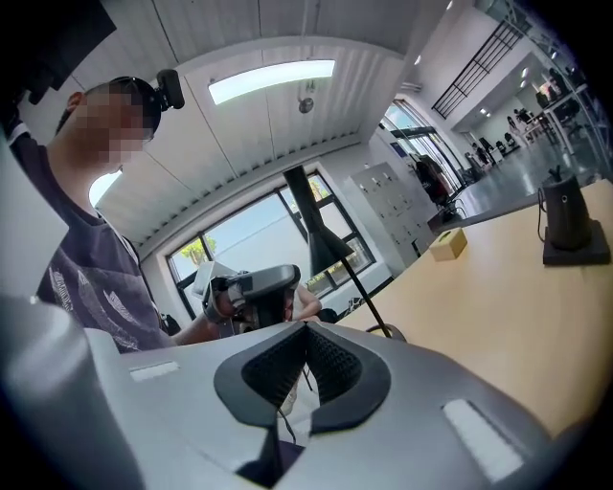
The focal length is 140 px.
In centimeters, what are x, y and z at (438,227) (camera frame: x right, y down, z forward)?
(247.5, -40.5, 214.5)

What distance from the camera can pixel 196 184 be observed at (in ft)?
5.567

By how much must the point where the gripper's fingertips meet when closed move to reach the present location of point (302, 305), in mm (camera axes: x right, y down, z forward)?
(-24, 412, 1030)

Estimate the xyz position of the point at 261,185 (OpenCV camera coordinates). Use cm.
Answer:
(-73.7, -106.8, 225.8)

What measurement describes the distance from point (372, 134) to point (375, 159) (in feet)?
1.696

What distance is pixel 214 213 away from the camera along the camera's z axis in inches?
84.78

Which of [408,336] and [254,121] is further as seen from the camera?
[254,121]

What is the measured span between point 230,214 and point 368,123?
10.393 feet

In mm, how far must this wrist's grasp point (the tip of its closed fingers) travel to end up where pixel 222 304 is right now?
140

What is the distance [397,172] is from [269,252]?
308.6 cm

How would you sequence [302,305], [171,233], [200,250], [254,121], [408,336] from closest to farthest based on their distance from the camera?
[408,336] < [302,305] < [254,121] < [171,233] < [200,250]

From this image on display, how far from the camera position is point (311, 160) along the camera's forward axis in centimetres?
239.8

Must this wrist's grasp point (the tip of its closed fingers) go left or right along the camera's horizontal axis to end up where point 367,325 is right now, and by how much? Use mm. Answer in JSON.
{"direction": "right", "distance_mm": 234}

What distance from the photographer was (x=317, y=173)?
8.867ft

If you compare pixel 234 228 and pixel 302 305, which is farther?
pixel 234 228

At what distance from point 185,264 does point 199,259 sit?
1.238ft

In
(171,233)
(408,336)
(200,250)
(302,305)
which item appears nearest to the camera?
(408,336)

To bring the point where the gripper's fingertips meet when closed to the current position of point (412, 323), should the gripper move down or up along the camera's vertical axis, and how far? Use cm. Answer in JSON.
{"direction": "down", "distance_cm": 17.1}

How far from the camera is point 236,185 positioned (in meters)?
2.119

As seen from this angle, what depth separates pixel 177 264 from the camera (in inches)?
90.70

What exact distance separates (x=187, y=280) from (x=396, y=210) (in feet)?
12.336

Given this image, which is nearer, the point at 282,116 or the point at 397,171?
the point at 282,116

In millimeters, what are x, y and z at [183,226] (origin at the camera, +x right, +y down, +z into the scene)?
(-2093, -386, 2031)

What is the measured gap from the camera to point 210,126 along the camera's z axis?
1.105 metres

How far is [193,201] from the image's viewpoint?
6.417 feet

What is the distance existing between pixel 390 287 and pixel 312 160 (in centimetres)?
254.0

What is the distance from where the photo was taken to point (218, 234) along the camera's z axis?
7.946ft
